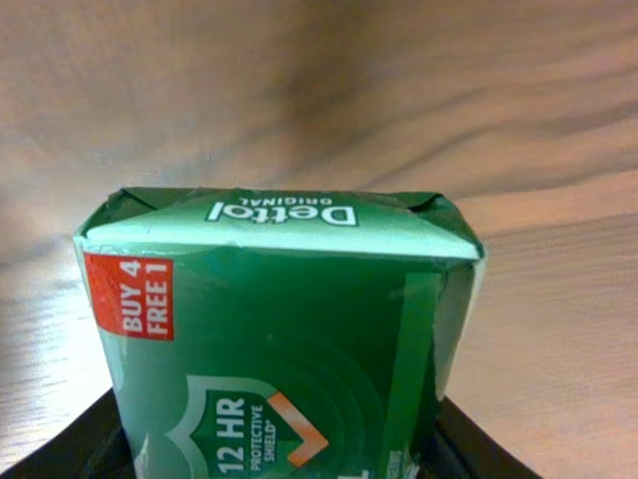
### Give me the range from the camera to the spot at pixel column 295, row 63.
The camera sees the spot at pixel column 295, row 63 at a depth of 150 mm.

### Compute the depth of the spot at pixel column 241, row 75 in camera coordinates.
From the lens, the spot at pixel column 241, row 75 is about 149 mm away.

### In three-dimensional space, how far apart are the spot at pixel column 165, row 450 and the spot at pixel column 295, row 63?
Taking depth into account, the spot at pixel column 165, row 450 and the spot at pixel column 295, row 63 are 129 mm apart.

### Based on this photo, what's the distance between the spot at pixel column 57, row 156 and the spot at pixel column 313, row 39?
The segment joining the spot at pixel column 57, row 156 and the spot at pixel column 313, row 39 has a length of 102 mm.

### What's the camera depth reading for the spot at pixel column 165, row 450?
The estimated depth of the spot at pixel column 165, row 450 from the camera is 61 mm.

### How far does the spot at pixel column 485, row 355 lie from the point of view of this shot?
Measured from the camera, the spot at pixel column 485, row 355 is 207 mm away.

